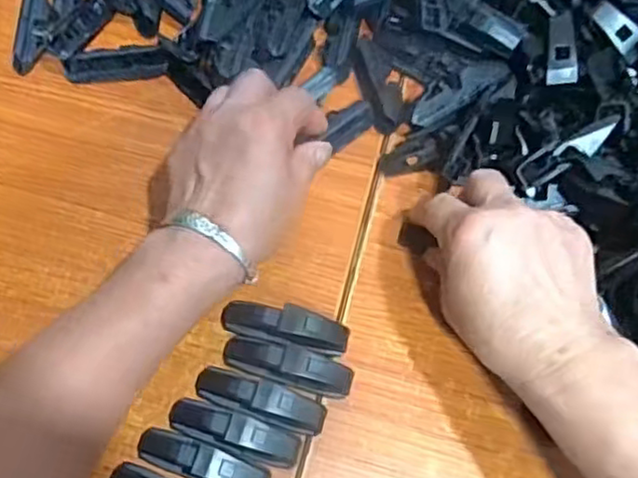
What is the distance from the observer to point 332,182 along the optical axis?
45.8cm

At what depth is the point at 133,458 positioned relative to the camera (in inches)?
14.38

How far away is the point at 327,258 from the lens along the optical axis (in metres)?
0.434

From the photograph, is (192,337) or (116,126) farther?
(116,126)

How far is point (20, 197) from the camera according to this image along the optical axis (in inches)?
17.01

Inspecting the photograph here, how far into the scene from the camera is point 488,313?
34.1cm

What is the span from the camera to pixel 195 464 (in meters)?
0.348

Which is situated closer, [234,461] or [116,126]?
[234,461]

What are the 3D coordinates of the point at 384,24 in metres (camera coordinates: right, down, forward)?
(0.044, -0.153, 0.505)

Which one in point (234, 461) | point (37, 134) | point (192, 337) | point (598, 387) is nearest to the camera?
point (598, 387)

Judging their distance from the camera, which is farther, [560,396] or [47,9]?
[47,9]

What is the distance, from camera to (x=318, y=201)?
17.78 inches

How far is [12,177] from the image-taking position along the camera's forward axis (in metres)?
0.439

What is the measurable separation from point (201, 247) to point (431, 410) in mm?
170

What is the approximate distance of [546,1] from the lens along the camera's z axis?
48.7 centimetres

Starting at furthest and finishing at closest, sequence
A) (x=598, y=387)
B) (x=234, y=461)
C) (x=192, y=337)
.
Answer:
1. (x=192, y=337)
2. (x=234, y=461)
3. (x=598, y=387)

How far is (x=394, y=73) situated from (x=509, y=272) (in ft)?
0.690

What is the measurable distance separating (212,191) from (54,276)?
136 millimetres

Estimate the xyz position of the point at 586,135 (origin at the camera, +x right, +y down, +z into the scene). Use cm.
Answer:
(15.3, -5.8, 41.7)

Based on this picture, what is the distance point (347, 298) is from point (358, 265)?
0.080 ft

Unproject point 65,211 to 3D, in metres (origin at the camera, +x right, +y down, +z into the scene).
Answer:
(-0.171, -0.018, 0.430)

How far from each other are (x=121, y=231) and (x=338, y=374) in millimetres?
172

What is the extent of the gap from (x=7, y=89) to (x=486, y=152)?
0.335m
